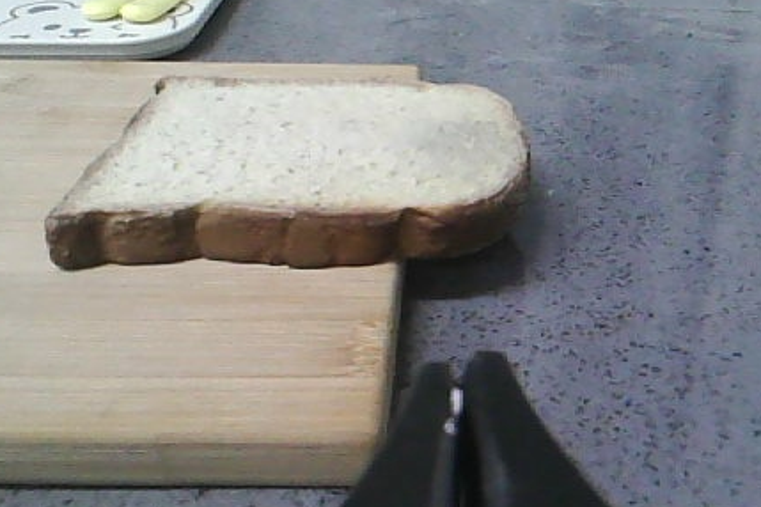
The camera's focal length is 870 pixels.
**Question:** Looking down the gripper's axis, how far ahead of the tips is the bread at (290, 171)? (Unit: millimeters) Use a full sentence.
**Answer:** The approach-axis offset between the TCP and the bread at (290, 171) is 161 mm.

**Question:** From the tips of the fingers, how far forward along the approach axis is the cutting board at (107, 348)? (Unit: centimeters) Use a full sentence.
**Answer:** The cutting board at (107, 348) lies ahead of the gripper tips, along the gripper axis, by 9.6 cm.

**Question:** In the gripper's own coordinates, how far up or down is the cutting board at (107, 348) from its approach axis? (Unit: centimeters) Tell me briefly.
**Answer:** Go 4.7 cm down.

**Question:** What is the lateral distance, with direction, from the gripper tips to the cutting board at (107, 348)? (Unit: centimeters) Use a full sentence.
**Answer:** The left-right offset of the cutting board at (107, 348) with respect to the end effector is 9.2 cm to the left.

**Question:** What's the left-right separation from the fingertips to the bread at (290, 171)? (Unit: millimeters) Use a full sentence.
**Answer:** The lateral move that lines the hand up with the bread at (290, 171) is 56 mm to the left.

